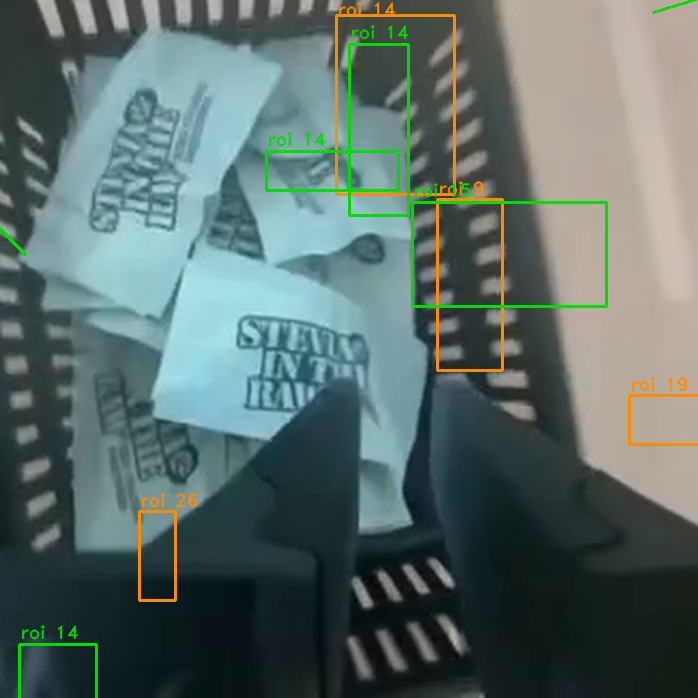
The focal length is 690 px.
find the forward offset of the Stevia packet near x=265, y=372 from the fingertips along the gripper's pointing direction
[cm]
3 cm
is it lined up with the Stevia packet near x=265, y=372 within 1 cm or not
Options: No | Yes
No
